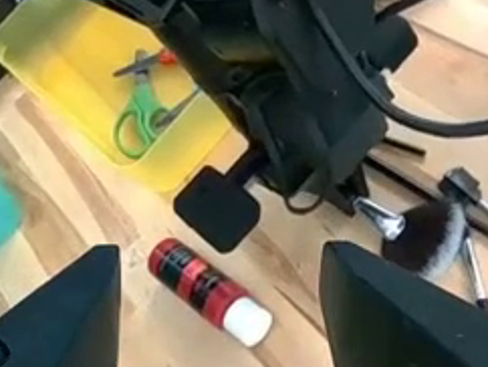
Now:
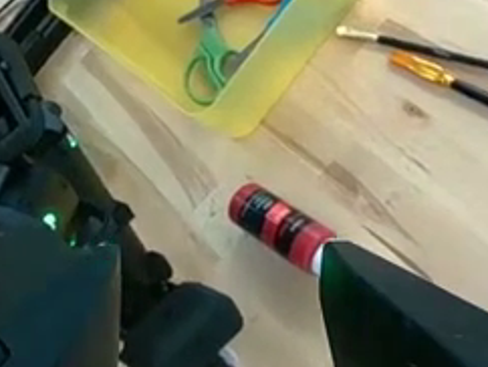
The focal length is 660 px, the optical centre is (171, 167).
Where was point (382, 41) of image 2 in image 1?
hidden
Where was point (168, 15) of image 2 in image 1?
[104, 67]
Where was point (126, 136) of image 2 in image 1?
[53, 181]
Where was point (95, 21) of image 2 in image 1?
[32, 66]
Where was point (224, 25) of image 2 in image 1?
[157, 82]
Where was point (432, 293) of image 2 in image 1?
on the gripper
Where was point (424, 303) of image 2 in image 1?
on the gripper
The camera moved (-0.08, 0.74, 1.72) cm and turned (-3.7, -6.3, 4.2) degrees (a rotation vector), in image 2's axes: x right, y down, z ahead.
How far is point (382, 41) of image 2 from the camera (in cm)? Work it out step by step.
Same point in image 1: hidden, so can't triangulate
Estimated depth ≈ 48.7 cm
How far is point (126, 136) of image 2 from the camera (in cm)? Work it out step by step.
Same point in image 1: (53, 181)
Lens distortion: small
With the camera's turn undone = (53, 181) rotated by (3.7, 6.3, -4.2) degrees = (126, 144)
Parallax in y = 144 - 136 = 8 px, too small to triangulate
Estimated depth ≈ 60.7 cm
